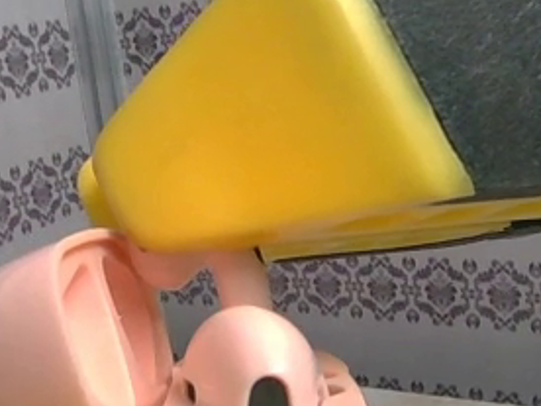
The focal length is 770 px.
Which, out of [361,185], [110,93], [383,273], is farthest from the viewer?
[110,93]

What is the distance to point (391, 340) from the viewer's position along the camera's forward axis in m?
0.788

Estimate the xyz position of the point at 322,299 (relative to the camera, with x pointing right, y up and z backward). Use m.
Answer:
(0.054, -0.100, -0.813)

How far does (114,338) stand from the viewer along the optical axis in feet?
0.249

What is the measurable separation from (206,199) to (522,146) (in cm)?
3.4

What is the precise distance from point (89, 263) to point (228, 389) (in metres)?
0.021

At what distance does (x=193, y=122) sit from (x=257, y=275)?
0.022m

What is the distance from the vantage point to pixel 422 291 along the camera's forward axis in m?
0.758

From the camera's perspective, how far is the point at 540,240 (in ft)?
2.271

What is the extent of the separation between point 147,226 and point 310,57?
0.089 feet

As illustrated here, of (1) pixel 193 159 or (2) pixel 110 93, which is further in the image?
(2) pixel 110 93

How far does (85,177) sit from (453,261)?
66.6cm

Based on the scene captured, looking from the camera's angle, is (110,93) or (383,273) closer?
(383,273)

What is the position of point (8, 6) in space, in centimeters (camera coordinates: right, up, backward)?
(-25.5, 19.1, -74.2)

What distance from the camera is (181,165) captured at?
0.086 metres

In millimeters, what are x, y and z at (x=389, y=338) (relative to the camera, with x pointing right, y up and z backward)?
(120, -137, -790)

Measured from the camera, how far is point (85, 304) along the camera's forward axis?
0.242ft

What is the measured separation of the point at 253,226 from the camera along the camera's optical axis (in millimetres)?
85

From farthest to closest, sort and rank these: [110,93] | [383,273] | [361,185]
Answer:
[110,93] → [383,273] → [361,185]

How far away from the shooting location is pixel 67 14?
32.11 inches

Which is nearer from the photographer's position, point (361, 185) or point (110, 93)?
point (361, 185)

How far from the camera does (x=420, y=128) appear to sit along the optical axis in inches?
3.06

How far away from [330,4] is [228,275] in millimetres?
35
